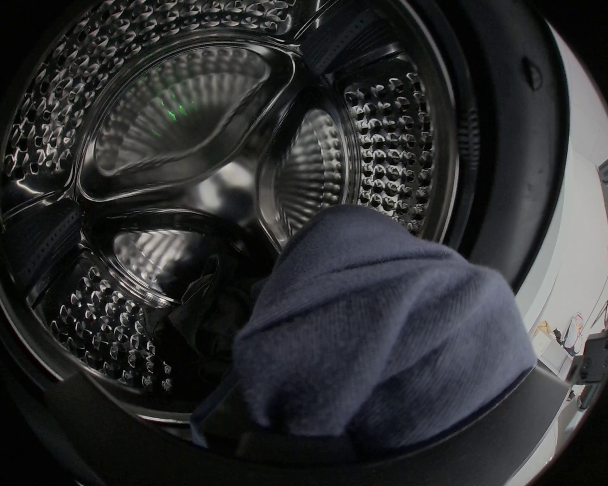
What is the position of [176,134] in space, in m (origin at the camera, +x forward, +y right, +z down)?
(0.155, -0.163, -0.138)

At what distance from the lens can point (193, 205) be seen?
0.196 m

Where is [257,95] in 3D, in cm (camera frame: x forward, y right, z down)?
(17.7, -6.4, -20.5)

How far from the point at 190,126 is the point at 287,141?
14.2cm

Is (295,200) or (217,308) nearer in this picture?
(217,308)

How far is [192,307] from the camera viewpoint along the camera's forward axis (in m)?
0.136

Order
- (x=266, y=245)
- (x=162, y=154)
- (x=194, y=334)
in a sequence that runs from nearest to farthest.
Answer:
(x=194, y=334) < (x=162, y=154) < (x=266, y=245)

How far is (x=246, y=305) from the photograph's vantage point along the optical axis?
16.0 cm

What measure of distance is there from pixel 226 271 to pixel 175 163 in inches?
6.13

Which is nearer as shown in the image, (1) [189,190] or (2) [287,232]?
(1) [189,190]

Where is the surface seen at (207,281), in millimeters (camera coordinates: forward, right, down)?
(166, -107, 44)

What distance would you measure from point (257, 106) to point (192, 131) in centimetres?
9.3

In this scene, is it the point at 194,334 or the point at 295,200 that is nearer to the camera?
the point at 194,334

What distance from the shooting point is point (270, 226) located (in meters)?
0.258

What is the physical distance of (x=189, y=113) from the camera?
5.93 inches

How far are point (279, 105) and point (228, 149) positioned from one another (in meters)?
0.102

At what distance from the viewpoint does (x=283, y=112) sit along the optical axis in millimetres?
206

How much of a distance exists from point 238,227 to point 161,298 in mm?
208

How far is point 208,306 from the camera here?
0.457 ft

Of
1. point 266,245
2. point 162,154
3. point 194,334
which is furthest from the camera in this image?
point 266,245

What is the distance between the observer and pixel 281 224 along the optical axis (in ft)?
0.894

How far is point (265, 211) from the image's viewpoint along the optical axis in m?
0.244

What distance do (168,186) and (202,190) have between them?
0.048 meters
